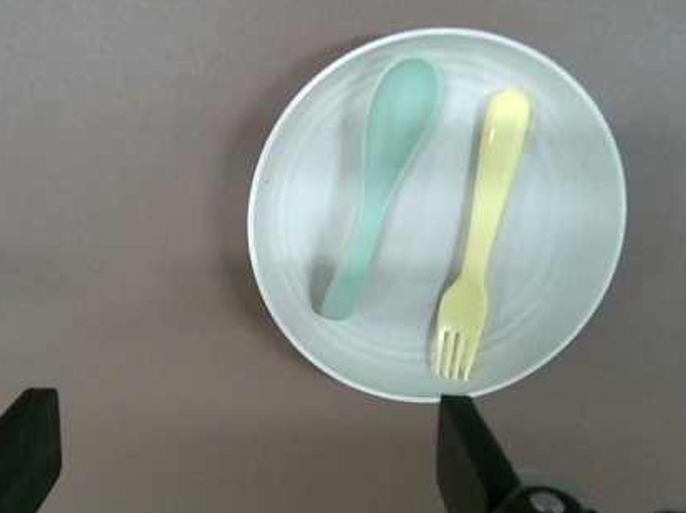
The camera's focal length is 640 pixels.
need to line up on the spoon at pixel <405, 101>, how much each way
7 centimetres to the right, then 9 centimetres up
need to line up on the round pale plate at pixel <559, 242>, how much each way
16 centimetres to the right, then 1 centimetre up
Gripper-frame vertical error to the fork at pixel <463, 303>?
2 centimetres down
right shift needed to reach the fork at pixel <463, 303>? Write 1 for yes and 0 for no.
1
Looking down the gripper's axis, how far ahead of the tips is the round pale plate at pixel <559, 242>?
20 centimetres
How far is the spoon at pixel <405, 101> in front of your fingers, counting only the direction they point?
17 centimetres
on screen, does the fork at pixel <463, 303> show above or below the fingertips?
above
